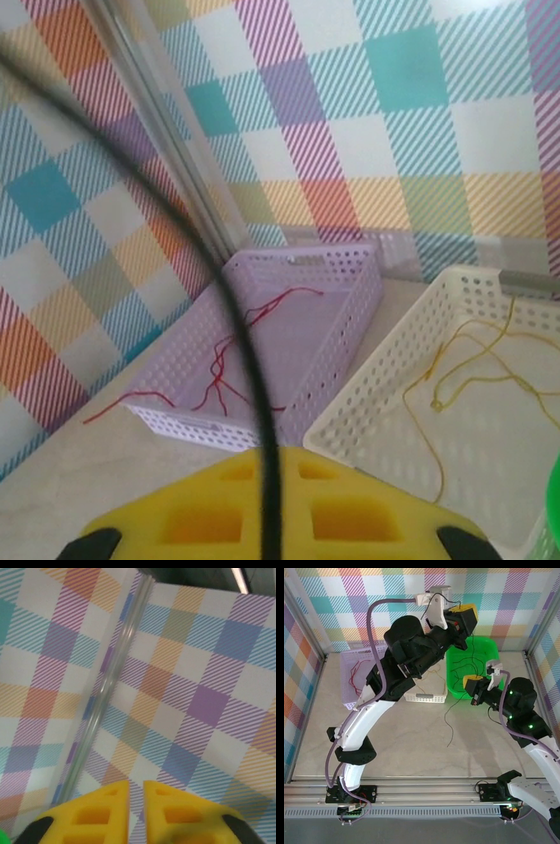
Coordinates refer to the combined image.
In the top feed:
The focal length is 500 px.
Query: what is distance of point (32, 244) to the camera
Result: Its depth is about 76 cm.
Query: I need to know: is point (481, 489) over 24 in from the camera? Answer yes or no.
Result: No.
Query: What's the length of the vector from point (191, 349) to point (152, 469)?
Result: Best guess: 18 cm.
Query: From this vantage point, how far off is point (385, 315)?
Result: Close to 71 cm.
